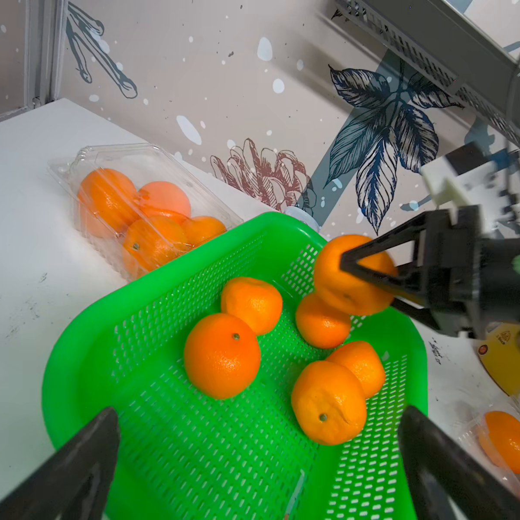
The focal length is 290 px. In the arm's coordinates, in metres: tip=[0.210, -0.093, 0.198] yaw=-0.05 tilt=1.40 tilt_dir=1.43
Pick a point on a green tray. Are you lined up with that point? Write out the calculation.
Green tray: pixel (213, 459)
Spot straight below the gripper: below the picture
Gap right in the picture ~ 0.059 m
Gap up in the picture ~ 0.056 m
Picture right, in the arm's axes = (cos(yaw), sin(yaw)) = (cos(-0.05), sin(-0.05)) = (0.999, -0.050)
Picture up, in the arm's axes = (-sin(yaw), cos(yaw)) = (0.050, 0.999)
Move = gap right * picture right + gap up * picture up = 0.059 * (0.999, -0.050) + 0.056 * (0.050, 0.999) = (0.062, 0.053) m
Goal = tip + move = (0.210, -0.093) + (0.062, 0.053) = (0.272, -0.040) m
Length of the move = sqrt(0.062**2 + 0.053**2) = 0.082 m
Lined up (within 0.02 m)? 0.082 >= 0.02, so no
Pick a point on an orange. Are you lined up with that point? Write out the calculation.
Orange: pixel (222, 352)
Spot straight below the gripper: below the picture
Gap right in the picture ~ 0.035 m
Gap up in the picture ~ 0.114 m
Picture right, in the arm's axes = (cos(yaw), sin(yaw)) = (cos(-0.05), sin(-0.05)) = (0.999, -0.050)
Picture up, in the arm's axes = (-sin(yaw), cos(yaw)) = (0.050, 0.999)
Move = gap right * picture right + gap up * picture up = 0.035 * (0.999, -0.050) + 0.114 * (0.050, 0.999) = (0.041, 0.112) m
Goal = tip + move = (0.210, -0.093) + (0.041, 0.112) = (0.251, 0.019) m
Length of the move = sqrt(0.041**2 + 0.112**2) = 0.119 m
Lined up (within 0.02 m)? 0.119 >= 0.02, so no
